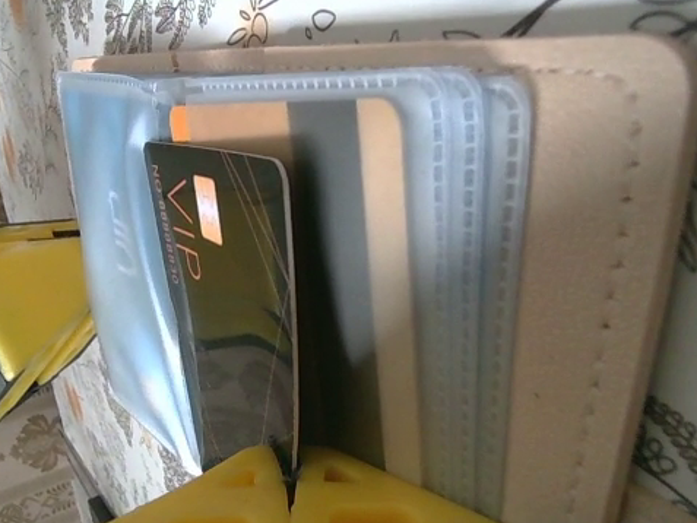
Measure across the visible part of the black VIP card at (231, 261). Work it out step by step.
Physical size ~ 4.7 cm
Opposite edges: (213, 149), (262, 443)
Size in the image = sqrt((262 - 213)**2 + (443 - 149)**2) = 298 px
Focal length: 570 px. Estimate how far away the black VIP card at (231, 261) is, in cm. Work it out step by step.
Distance = focal length * physical size / size in the image = 570 * 4.7 / 298 = 9.0 cm
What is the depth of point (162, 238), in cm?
10.9
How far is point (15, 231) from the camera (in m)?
0.188
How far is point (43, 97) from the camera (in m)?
0.269
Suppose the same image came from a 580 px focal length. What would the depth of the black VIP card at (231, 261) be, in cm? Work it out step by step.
Distance = focal length * physical size / size in the image = 580 * 4.7 / 298 = 9.1 cm
